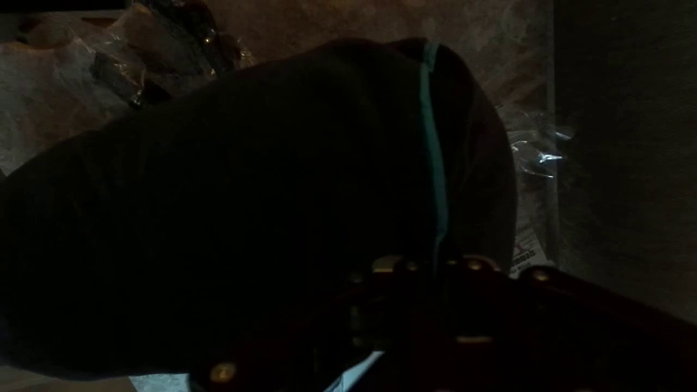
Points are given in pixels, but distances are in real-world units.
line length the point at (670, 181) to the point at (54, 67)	514 millimetres
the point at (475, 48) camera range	368 millimetres
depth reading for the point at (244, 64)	350 millimetres
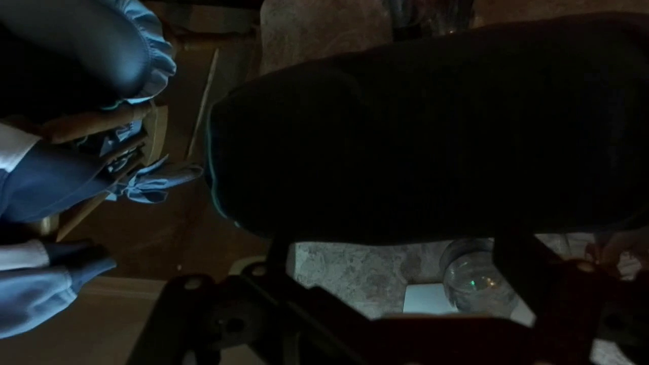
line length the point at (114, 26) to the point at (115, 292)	929 millimetres
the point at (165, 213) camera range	1136 millimetres
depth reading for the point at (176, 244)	1154 millimetres
